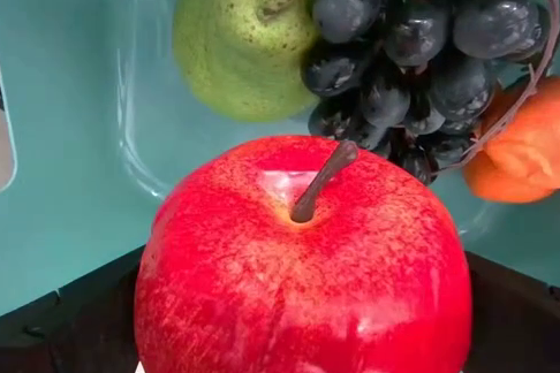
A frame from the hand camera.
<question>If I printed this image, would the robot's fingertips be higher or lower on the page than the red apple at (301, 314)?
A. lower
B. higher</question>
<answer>B</answer>
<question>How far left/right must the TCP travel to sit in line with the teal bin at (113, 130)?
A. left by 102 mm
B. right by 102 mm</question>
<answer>A</answer>
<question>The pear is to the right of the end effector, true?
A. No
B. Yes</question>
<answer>A</answer>
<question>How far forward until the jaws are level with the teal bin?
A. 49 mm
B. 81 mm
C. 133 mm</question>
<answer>C</answer>
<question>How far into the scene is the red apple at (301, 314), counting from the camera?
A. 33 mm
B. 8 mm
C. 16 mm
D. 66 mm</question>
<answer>D</answer>
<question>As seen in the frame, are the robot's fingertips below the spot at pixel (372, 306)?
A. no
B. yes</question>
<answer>A</answer>
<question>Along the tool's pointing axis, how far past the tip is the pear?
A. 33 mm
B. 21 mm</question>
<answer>A</answer>
